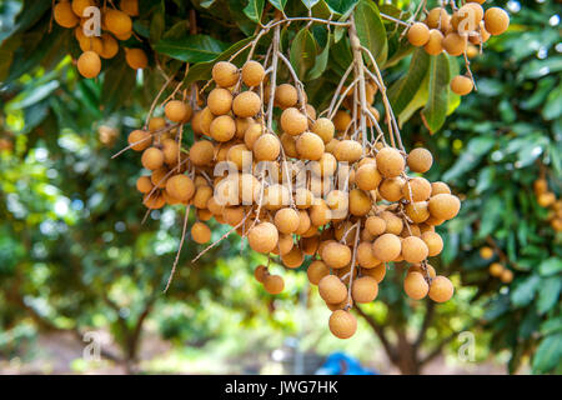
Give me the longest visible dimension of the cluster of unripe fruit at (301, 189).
282 millimeters
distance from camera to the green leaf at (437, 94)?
723 millimeters
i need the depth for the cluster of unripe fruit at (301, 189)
551 millimeters
